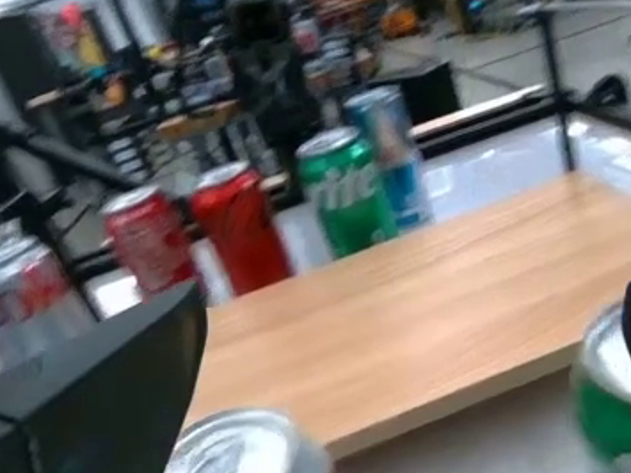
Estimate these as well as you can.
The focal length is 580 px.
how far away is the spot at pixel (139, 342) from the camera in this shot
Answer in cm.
Depth: 8.3 cm.
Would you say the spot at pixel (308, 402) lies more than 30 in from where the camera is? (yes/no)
No
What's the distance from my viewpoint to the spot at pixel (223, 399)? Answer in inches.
Its depth is about 12.8 in.
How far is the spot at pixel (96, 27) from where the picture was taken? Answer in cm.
Maybe 337.4 cm.
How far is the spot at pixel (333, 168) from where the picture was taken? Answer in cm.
Its depth is about 48.8 cm.
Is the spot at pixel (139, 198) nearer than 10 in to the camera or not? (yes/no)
No
